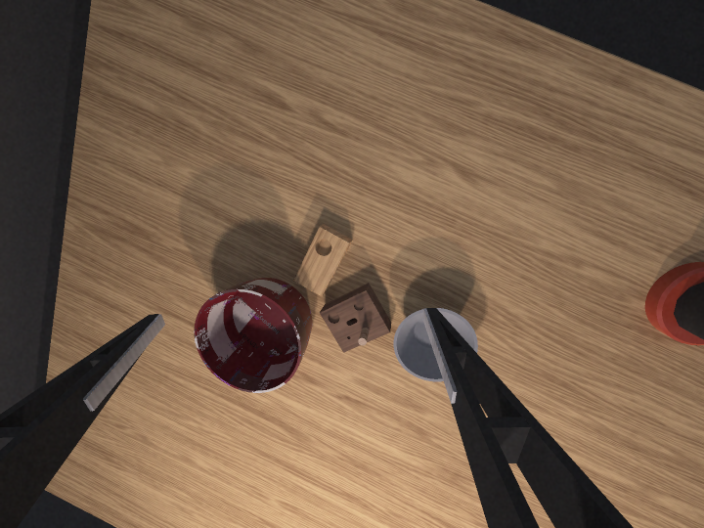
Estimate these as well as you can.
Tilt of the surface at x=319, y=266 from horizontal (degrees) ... 0
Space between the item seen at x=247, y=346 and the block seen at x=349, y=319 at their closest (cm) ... 1.8
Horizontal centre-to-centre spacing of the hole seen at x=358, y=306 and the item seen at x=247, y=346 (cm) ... 13.4
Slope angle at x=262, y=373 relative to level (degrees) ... 84
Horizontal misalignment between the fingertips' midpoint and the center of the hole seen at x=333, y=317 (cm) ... 12.4
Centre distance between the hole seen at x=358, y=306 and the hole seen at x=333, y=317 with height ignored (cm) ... 3.6
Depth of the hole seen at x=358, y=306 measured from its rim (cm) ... 0.3
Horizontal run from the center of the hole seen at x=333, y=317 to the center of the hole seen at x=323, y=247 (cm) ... 8.9
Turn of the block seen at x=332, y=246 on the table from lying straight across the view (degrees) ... 63
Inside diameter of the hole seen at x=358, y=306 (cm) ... 1.1
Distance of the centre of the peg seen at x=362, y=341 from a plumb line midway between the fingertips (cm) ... 13.1
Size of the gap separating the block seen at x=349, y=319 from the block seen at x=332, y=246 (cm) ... 1.5
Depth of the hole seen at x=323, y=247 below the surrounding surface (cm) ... 0.9
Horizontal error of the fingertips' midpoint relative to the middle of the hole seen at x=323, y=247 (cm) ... 6.2
